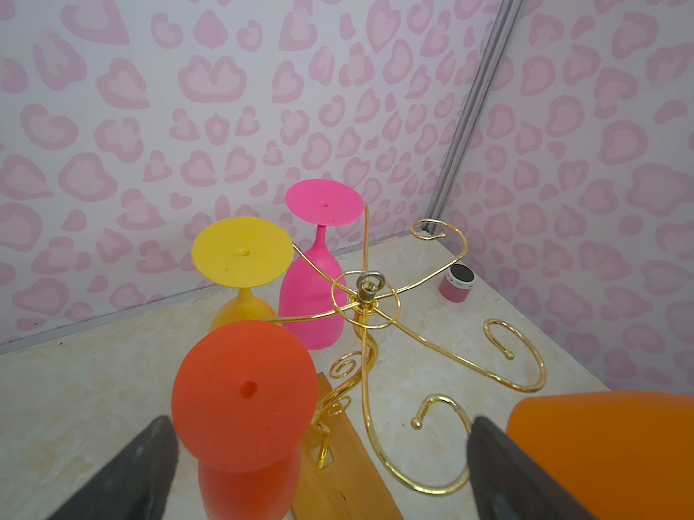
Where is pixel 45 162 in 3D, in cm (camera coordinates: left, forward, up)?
(41.4, 41.3, 12.5)

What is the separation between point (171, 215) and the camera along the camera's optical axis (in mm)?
557

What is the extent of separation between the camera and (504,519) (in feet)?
0.28

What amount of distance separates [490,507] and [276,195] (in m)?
0.62

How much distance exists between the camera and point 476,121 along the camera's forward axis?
2.702 feet

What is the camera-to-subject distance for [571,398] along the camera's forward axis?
181 millimetres

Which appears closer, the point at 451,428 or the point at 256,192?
the point at 451,428

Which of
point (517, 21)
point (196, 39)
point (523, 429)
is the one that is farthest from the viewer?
point (517, 21)

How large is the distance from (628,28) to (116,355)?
993 millimetres

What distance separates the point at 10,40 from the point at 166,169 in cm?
21.9

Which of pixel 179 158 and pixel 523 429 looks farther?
pixel 179 158

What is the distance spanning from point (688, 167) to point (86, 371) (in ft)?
3.29

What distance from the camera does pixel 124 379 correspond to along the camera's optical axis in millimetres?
497

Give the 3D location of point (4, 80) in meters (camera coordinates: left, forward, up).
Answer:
(0.407, 0.348, 0.200)

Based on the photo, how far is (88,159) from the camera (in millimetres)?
439

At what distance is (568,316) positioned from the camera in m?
0.77

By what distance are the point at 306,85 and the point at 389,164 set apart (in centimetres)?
28.8

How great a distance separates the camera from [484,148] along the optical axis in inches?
32.77

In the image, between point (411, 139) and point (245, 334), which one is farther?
point (411, 139)

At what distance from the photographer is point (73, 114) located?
40.2 centimetres

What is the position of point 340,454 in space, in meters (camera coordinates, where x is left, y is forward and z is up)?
(0.012, 0.469, -0.251)

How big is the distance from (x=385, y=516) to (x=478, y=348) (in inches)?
14.05

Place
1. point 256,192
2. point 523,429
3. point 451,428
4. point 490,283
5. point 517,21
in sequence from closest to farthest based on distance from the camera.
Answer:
point 523,429, point 451,428, point 256,192, point 517,21, point 490,283
